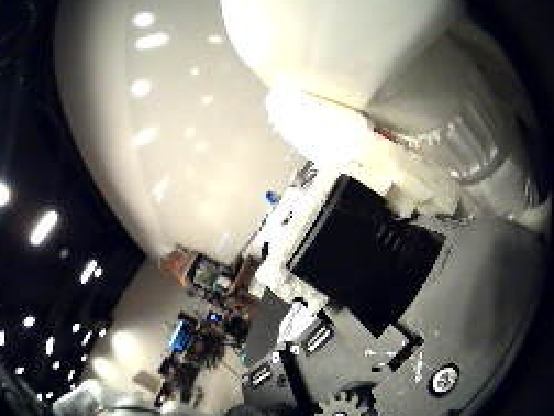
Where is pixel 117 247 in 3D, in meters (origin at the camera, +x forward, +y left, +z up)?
(3.511, 4.736, -1.194)

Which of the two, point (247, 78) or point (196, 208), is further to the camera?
point (196, 208)

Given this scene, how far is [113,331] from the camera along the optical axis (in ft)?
9.398

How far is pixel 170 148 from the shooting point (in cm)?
101.9

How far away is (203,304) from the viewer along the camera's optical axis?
483.3 cm

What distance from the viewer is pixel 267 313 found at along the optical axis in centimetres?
68.3

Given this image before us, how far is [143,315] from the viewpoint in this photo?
3760 millimetres

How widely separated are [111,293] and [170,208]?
5269 mm

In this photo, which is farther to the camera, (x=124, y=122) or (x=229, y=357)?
(x=229, y=357)

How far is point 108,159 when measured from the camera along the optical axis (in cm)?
135.7

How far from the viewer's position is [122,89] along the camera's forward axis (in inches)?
28.60

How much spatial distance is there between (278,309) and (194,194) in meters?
1.142

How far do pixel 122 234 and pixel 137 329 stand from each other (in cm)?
324.7

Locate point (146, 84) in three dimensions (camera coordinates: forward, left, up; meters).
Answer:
(0.670, 0.758, 0.782)

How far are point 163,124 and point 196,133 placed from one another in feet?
0.906

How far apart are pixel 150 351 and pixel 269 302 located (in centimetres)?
602.4

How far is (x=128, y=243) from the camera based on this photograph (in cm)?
402.6

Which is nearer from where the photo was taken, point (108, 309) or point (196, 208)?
point (196, 208)

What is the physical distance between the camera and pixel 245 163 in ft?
3.235

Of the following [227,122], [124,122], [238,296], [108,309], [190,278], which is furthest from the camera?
[108,309]

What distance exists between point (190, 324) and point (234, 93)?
548.7 centimetres

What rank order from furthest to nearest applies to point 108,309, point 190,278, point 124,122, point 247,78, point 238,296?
point 108,309 > point 190,278 > point 238,296 > point 124,122 > point 247,78

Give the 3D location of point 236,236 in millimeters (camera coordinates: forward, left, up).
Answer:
(1636, 405, -291)
